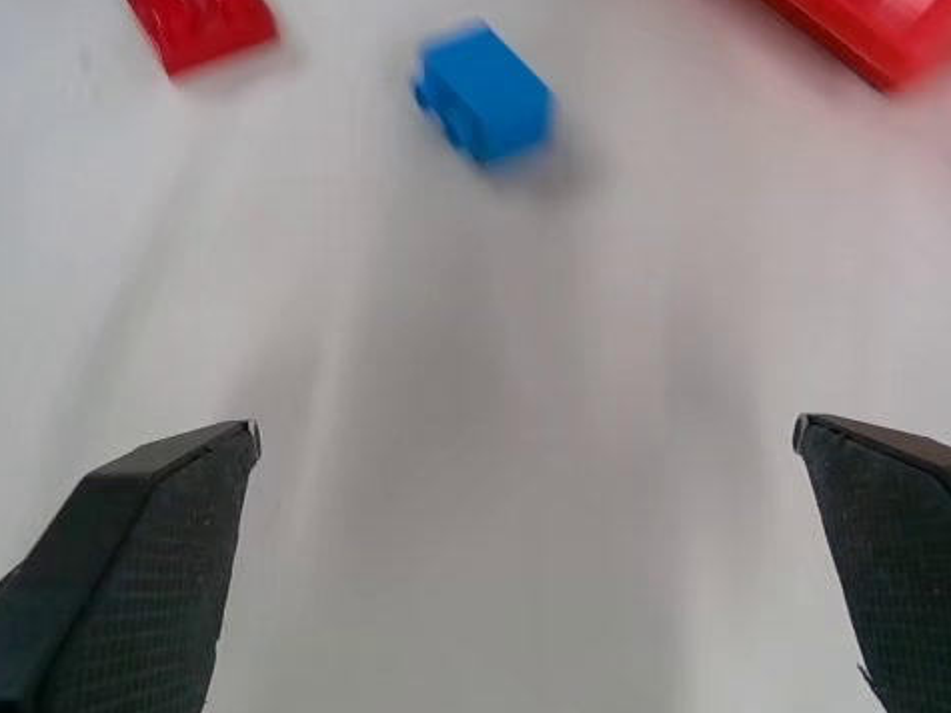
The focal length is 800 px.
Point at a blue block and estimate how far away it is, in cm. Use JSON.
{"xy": [493, 105], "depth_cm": 19.1}
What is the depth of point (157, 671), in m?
0.071
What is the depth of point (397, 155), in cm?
20.8
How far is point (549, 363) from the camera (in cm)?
17.5
